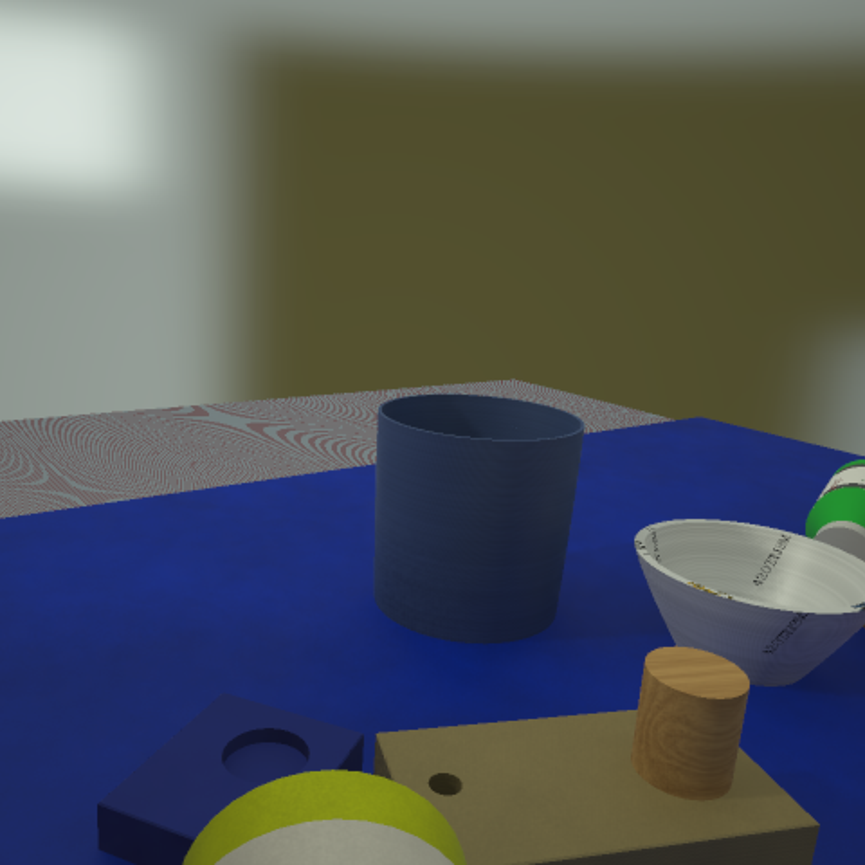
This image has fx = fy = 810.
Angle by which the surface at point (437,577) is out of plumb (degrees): 2 deg
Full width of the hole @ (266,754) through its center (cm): 2.7 cm
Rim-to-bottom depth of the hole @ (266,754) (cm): 0.5 cm
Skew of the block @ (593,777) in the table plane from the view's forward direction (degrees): 73 deg
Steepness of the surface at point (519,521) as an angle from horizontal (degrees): 88 deg
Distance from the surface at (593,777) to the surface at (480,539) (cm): 13.1 cm
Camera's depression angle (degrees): 14 deg
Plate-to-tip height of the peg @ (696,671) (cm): 3.1 cm
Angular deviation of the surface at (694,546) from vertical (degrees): 26 deg
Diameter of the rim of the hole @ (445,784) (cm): 0.9 cm
